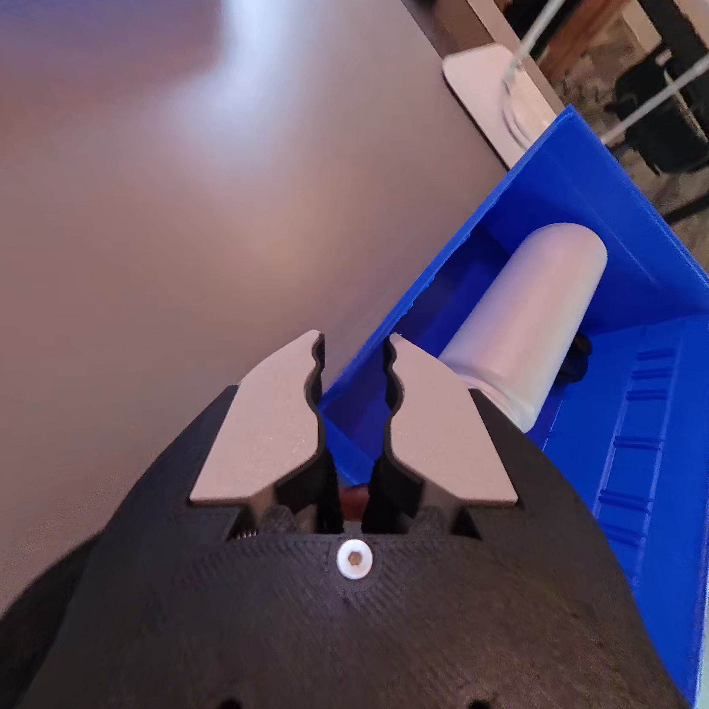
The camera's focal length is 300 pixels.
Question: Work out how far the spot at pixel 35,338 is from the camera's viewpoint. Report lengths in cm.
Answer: 15 cm

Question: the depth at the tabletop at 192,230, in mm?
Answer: 197 mm

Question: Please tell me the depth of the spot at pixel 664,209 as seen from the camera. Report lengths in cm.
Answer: 217 cm

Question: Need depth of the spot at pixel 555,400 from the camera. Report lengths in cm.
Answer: 29 cm

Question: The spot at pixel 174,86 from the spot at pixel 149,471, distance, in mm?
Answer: 278 mm

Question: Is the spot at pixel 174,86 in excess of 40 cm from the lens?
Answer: nope

